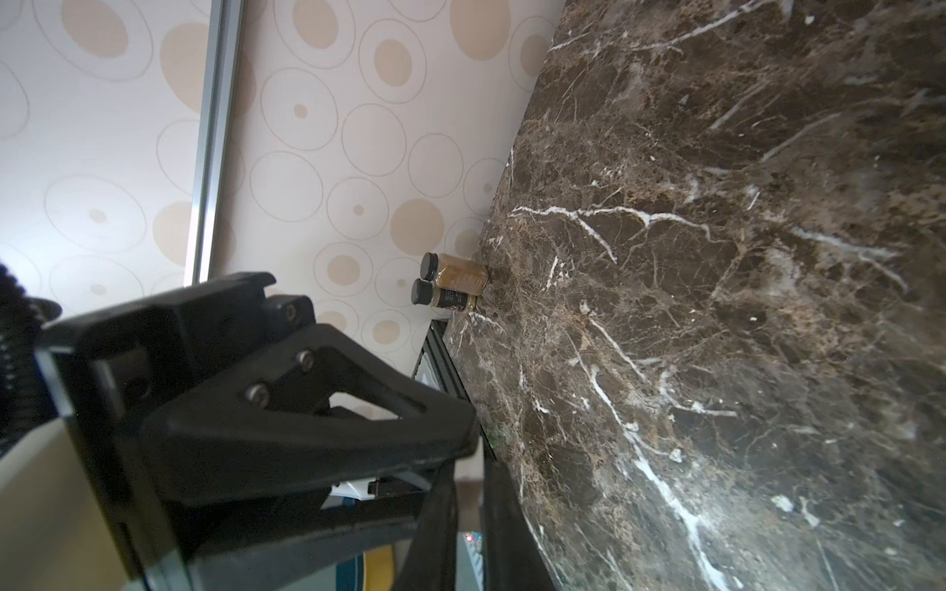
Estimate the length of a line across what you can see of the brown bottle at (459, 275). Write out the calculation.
Actual span ≈ 11.1 cm
Edges: (421, 265), (486, 282)
Span in the image = sqrt((486 - 421)^2 + (282 - 265)^2) = 67 px
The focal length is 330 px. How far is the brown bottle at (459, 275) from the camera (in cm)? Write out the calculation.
Depth = focal length * actual span / span in the image = 330 * 11.1 / 67 = 54.7 cm
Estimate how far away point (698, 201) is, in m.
0.273
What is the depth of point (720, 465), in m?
0.229
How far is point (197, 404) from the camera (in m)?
0.087
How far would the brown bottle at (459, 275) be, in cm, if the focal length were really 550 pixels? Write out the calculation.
Depth = focal length * actual span / span in the image = 550 * 11.1 / 67 = 91.1 cm
